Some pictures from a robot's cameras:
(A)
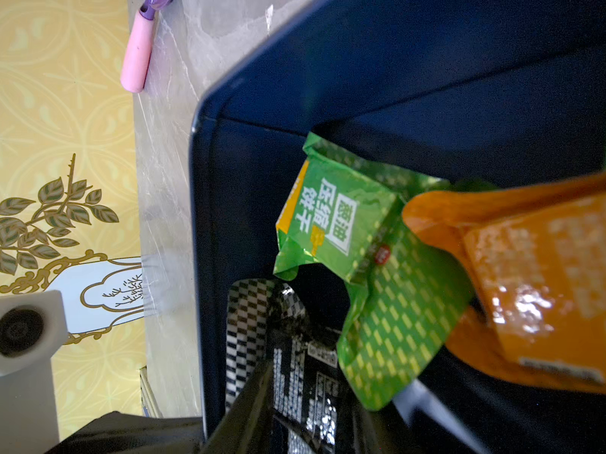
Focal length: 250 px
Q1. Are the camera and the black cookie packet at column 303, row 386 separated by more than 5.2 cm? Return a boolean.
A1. True

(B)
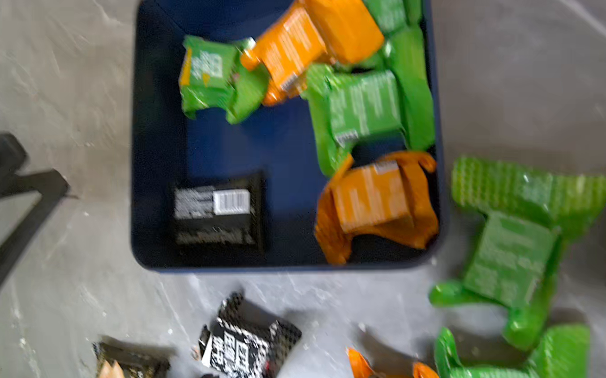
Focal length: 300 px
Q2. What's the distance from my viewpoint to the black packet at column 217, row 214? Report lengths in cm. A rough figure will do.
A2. 21 cm.

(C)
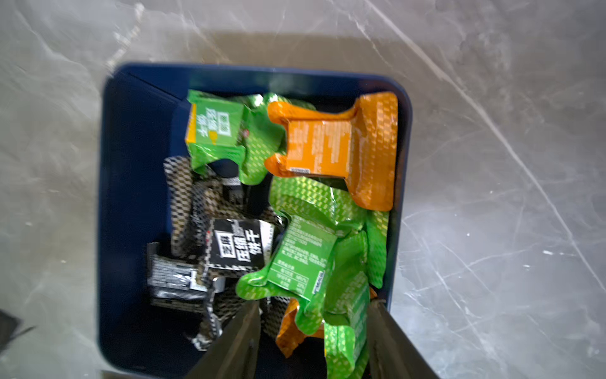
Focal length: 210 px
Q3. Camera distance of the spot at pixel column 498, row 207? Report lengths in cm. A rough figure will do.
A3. 16 cm.

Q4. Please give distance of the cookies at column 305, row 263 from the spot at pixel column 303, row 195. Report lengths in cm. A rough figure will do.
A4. 4 cm.

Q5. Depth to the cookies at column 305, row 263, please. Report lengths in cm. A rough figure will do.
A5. 14 cm.

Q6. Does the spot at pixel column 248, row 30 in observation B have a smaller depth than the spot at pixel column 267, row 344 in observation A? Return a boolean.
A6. False

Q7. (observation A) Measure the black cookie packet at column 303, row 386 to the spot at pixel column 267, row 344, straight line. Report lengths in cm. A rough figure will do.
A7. 2 cm.

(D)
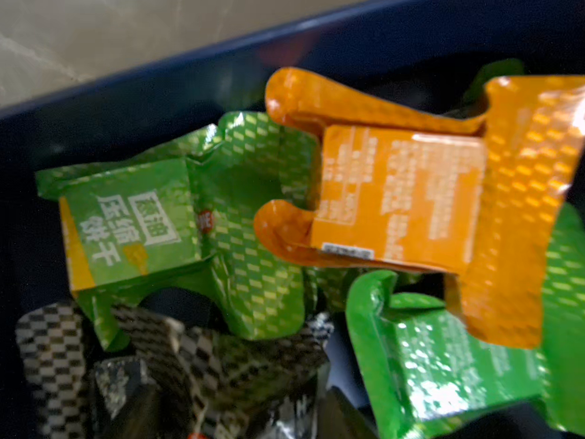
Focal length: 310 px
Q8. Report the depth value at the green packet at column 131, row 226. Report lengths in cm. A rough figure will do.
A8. 9 cm.

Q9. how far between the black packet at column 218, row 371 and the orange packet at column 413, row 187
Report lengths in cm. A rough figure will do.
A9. 7 cm.

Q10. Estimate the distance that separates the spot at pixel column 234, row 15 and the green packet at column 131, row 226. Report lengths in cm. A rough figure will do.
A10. 9 cm.

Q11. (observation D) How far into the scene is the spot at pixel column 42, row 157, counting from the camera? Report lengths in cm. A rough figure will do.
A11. 8 cm.

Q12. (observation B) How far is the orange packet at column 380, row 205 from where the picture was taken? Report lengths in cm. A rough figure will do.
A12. 18 cm.

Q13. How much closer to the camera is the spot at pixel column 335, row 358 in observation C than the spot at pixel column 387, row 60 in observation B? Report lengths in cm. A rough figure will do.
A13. 7 cm.

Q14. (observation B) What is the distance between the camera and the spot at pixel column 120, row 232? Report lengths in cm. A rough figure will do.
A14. 26 cm.

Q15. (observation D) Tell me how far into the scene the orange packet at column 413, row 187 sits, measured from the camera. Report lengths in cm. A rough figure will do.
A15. 9 cm.

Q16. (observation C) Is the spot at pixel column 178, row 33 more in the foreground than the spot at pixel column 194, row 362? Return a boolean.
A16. False

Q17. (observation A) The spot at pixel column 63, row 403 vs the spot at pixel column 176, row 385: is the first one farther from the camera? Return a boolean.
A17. True

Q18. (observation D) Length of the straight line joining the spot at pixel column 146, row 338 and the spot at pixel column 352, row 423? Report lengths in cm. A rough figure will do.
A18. 6 cm.

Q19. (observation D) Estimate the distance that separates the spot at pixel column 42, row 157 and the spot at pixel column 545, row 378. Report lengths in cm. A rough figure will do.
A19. 17 cm.

